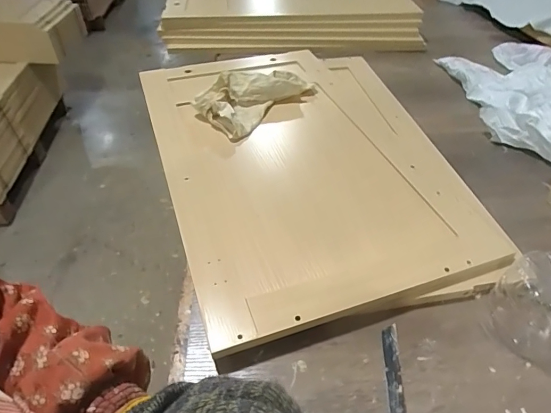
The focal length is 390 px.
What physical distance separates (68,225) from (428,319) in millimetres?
1775

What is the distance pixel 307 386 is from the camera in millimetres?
392

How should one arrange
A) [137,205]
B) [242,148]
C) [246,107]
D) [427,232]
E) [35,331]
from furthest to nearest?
1. [137,205]
2. [246,107]
3. [242,148]
4. [427,232]
5. [35,331]

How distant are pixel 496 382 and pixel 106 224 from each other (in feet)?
5.626

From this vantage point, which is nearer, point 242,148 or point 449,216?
point 449,216

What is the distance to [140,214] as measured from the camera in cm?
182.0

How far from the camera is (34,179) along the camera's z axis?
5.975 ft

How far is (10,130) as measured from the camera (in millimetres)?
1799

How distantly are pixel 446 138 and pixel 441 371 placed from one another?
1.443ft

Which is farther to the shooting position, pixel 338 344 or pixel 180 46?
pixel 180 46

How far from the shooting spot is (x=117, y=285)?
1.473 m

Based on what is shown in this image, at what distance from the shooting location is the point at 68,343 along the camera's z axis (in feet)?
0.958

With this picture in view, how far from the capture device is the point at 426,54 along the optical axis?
93.0 cm

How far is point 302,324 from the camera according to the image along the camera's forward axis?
0.412 metres

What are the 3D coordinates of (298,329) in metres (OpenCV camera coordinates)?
(0.025, 0.129, 0.414)

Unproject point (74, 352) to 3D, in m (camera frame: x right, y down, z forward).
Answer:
(-0.146, 0.106, 0.285)

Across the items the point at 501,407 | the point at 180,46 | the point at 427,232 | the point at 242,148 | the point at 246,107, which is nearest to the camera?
the point at 501,407

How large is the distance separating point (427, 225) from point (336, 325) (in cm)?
18.5

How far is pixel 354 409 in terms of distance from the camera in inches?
14.90

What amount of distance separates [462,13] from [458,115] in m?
0.540

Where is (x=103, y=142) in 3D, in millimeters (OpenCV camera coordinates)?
(-1008, -373, 2299)

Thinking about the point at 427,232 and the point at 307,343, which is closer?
the point at 307,343

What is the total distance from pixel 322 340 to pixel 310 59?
0.624 m
